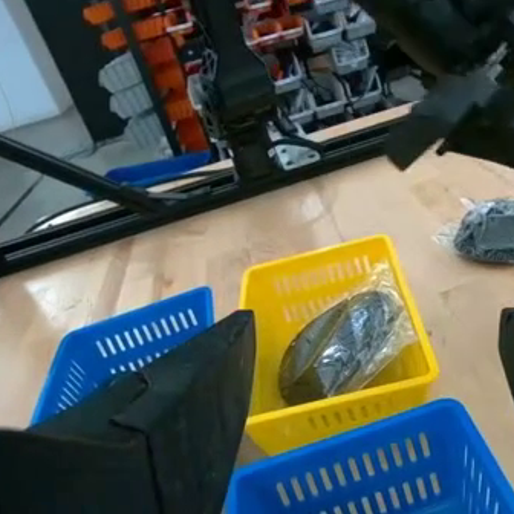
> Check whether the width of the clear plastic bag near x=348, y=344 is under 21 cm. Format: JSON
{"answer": true}
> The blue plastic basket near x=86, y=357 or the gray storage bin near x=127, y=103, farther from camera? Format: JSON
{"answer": "gray storage bin"}
